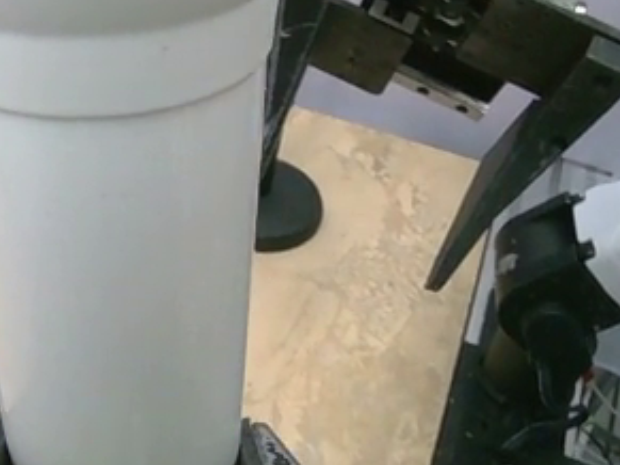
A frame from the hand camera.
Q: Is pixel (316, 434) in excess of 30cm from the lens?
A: Yes
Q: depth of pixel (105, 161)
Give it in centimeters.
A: That's 8.4cm.
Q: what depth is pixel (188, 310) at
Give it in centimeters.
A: It's 9.9cm away.
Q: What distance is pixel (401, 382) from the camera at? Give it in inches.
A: 26.8in.
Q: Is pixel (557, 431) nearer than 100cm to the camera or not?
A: Yes
